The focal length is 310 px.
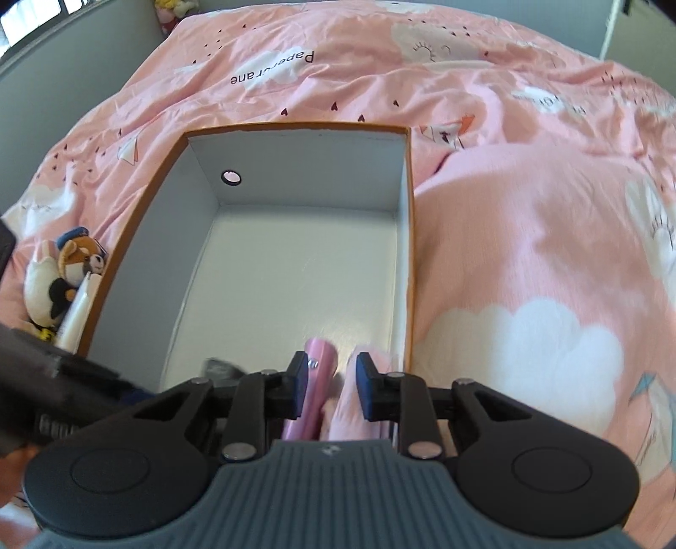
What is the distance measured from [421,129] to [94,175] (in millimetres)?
559

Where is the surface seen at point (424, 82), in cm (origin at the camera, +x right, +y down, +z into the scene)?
(15.9, -34.6, 44.7)

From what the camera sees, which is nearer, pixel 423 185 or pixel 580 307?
pixel 580 307

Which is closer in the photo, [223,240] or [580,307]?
[580,307]

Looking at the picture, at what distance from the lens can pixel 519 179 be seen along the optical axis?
0.784ft

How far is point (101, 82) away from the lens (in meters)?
1.080

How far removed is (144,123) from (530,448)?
703mm

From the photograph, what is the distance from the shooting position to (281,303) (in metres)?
0.298

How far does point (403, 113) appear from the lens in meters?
0.400

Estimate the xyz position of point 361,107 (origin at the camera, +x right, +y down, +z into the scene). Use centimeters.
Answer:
(4.3, -25.5, 40.6)

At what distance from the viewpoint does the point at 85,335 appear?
170mm

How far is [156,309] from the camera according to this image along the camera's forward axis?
0.258 metres

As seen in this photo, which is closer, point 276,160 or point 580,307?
point 580,307

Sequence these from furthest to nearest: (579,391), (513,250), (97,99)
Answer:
(97,99) > (513,250) > (579,391)

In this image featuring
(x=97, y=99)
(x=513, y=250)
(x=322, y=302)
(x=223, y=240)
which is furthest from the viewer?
(x=97, y=99)

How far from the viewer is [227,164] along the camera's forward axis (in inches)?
11.75

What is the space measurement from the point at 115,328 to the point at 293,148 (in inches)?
8.59

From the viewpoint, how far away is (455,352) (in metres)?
0.184

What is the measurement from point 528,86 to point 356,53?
0.349m

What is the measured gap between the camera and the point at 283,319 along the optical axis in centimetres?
29.0

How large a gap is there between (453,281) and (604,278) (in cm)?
13.4

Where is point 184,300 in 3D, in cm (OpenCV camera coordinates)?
(-15.3, 1.7, 30.4)

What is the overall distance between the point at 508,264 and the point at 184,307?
11.70 inches
